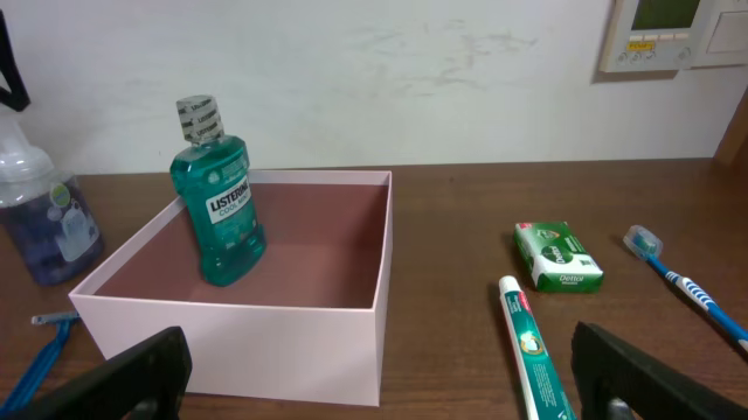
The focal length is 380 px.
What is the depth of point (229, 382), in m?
0.258
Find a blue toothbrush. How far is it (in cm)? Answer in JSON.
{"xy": [643, 243], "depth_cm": 39.0}
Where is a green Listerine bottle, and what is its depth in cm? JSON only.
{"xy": [212, 163], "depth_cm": 31.8}
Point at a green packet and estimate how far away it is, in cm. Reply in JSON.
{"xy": [565, 270], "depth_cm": 34.0}
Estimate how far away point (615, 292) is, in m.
0.351
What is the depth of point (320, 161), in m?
0.633
